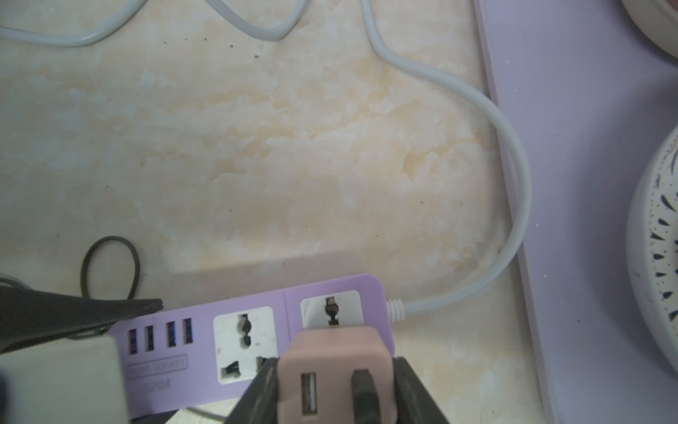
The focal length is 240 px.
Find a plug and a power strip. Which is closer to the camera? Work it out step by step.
Plug: pixel (335, 365), depth ~ 7.4 cm
Power strip: pixel (194, 352), depth ~ 11.9 cm
Depths: 7.4 < 11.9
Answer: plug
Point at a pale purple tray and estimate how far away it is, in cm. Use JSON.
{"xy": [584, 86], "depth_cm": 17.0}
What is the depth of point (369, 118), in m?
0.17
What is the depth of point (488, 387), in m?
0.15
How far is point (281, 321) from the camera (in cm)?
11.8
